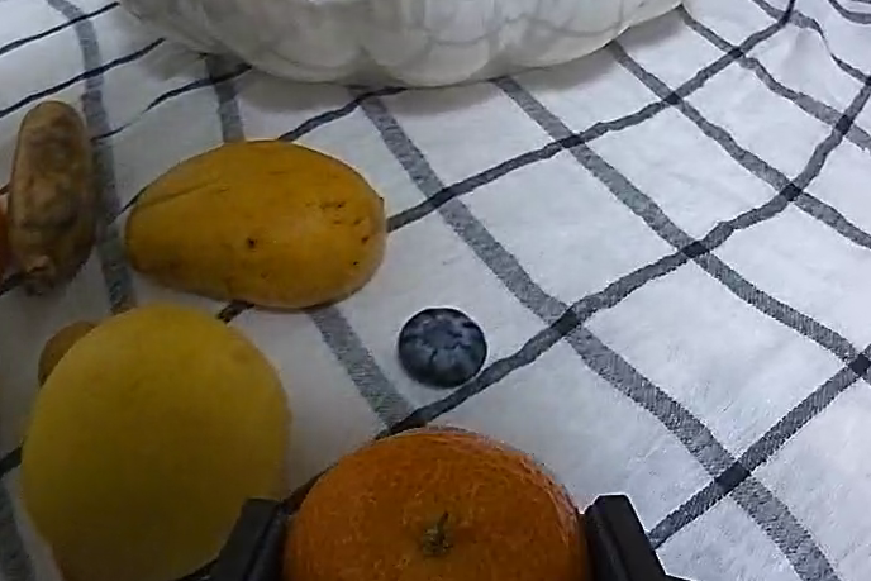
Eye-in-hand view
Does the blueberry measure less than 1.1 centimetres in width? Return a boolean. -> false
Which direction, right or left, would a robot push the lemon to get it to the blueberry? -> right
